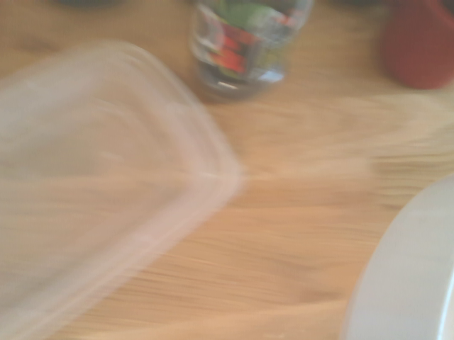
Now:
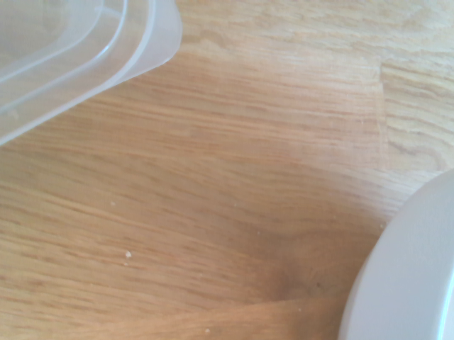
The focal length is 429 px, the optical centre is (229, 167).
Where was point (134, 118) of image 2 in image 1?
[229, 216]
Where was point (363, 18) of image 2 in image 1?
[355, 134]
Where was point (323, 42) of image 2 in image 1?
[329, 155]
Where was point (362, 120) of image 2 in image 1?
[359, 195]
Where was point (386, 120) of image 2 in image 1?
[377, 191]
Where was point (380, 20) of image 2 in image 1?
[367, 131]
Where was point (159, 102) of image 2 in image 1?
[240, 206]
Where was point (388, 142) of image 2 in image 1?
[380, 205]
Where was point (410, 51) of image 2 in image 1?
[391, 145]
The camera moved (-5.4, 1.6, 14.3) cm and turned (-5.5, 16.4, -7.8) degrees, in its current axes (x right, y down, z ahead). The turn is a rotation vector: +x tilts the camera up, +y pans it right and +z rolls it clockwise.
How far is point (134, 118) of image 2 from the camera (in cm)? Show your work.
Same point in image 1: (229, 216)
Lens distortion: small
Without the rotation = (229, 216) rotated by (5.5, -16.4, 7.8) degrees = (99, 167)
Shift in y = 167 - 118 = 49 px
Pixels from centre = 167 - 167 = 0 px
Depth = (focal length * move down - pixels from centre * move ahead) / shift = (429 * 1.6 - 0 * 14.3) / 49 = (686.4 - 0) / 49 = 686.4 / 49 = 14.0 cm
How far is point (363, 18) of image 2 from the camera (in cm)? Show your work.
Same point in image 1: (355, 134)
Lens distortion: small
Without the rotation = (355, 134) rotated by (5.5, -16.4, 7.8) degrees = (236, 103)
Shift in x = 236 - 363 = -127 px
Pixels from centre = 236 - 229 = 7 px
Depth = (focal length * move right - pixels from centre * move ahead) / shift = (429 * (-5.4) - 7 * 14.3) / (-127) = (-2316.6 - 100.1) / (-127) = -2416.7 / (-127) = 19.0 cm
